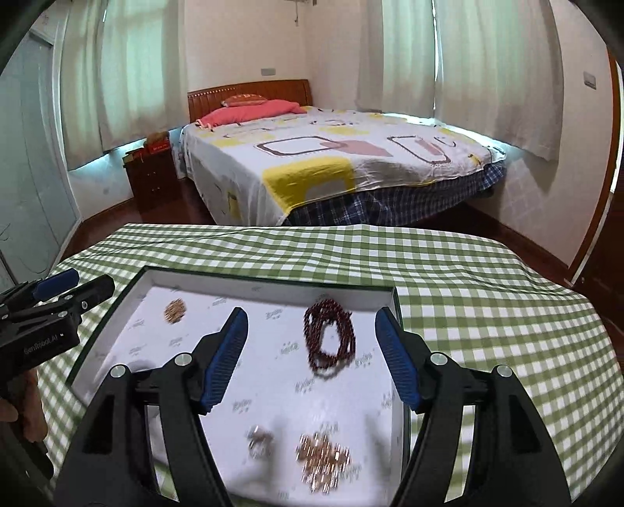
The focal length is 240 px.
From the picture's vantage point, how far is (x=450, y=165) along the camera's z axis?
780 mm

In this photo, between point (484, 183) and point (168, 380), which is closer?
point (168, 380)

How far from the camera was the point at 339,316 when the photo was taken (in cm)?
23.5

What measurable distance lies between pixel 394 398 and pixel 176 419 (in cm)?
18.0

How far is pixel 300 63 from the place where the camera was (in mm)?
2136

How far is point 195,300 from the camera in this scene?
10.73 inches

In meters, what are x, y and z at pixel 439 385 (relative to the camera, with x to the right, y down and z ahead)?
(0.041, 0.043, 0.061)

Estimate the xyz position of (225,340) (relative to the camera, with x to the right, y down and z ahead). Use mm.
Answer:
(-35, 35, 87)

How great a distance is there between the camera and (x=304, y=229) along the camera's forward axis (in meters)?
0.43

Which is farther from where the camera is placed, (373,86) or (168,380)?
(373,86)

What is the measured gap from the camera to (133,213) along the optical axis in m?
1.73

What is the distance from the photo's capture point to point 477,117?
1.00 meters

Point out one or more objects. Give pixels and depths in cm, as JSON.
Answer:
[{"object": "smaller blurred trinket", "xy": [259, 438], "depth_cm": 14.7}]

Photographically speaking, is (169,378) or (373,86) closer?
(169,378)

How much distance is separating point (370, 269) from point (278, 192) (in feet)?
0.79

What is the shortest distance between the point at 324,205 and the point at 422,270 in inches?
10.86

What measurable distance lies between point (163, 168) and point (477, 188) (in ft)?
7.37

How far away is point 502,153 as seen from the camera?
1014 mm
